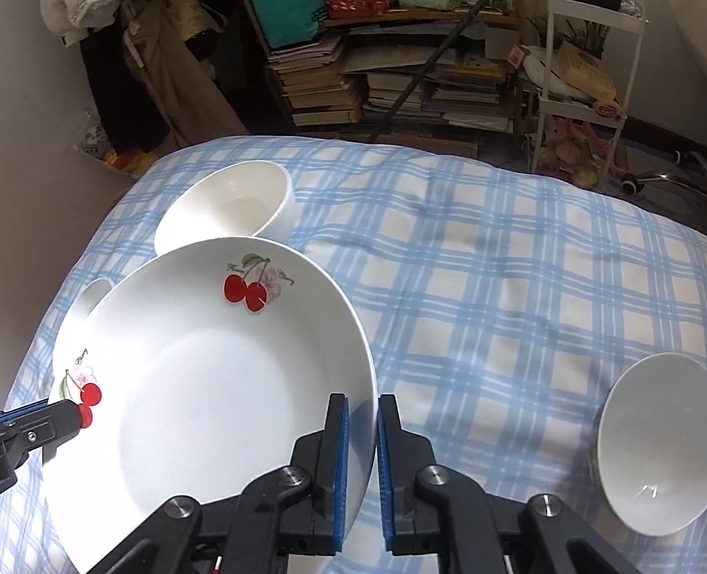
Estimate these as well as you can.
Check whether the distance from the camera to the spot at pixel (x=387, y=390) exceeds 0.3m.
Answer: No
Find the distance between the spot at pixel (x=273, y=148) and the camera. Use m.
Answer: 0.439m
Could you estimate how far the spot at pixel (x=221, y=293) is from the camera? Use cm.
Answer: 18.1cm
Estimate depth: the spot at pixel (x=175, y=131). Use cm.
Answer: 96.1cm
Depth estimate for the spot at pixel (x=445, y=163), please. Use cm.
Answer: 36.2cm
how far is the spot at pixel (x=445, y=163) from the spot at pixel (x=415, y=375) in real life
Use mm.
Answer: 234mm
